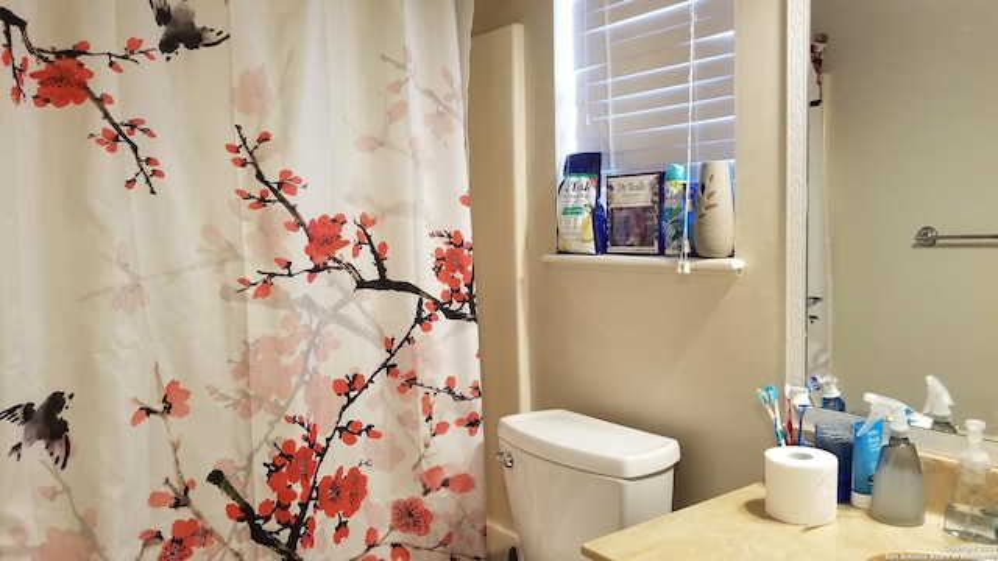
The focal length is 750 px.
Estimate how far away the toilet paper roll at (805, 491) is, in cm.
121.2
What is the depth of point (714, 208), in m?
1.491
